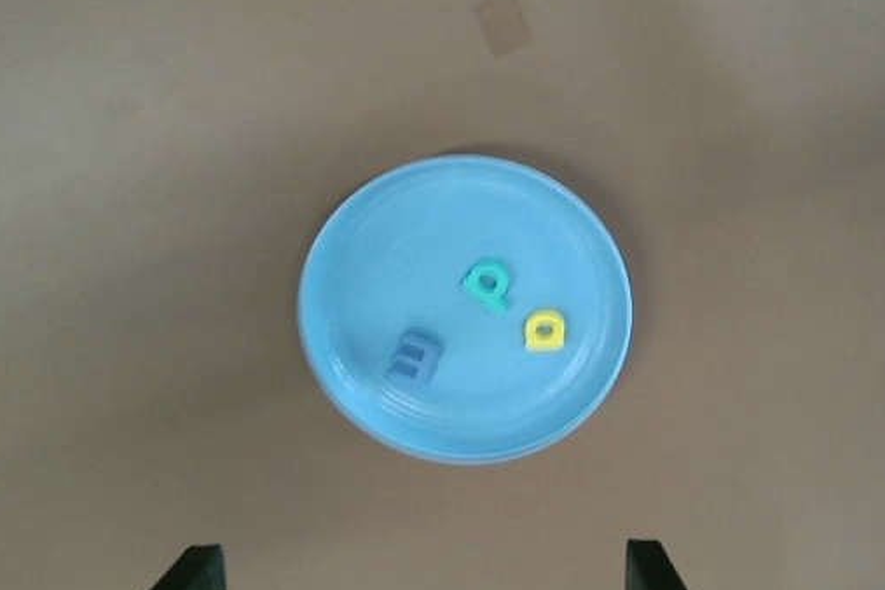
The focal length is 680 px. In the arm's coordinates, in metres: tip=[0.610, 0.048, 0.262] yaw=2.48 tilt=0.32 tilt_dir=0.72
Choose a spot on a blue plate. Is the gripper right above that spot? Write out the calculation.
Blue plate: at (468, 304)
Going straight down, the gripper lands at: (479, 234)
Offset right in the picture ≈ -0.007 m
Offset up in the picture ≈ -0.045 m
Picture right, in the arm's axes = (cos(yaw), sin(yaw)) = (cos(2.48), sin(2.48)) = (-0.789, 0.614)
Picture up, in the arm's axes = (-sin(yaw), cos(yaw)) = (-0.614, -0.789)
Move = offset right × picture right + offset up × picture up = -0.007 × (-0.789, 0.614) + (-0.045) × (-0.614, -0.789) = (0.033, 0.031) m
New position = tip + move = (0.610, 0.048) + (0.033, 0.031) = (0.643, 0.079) m
Distance to move = √(0.033² + 0.031²) = 0.045 m
Lined up (within 0.02 m)? 0.045 ≥ 0.02, so no
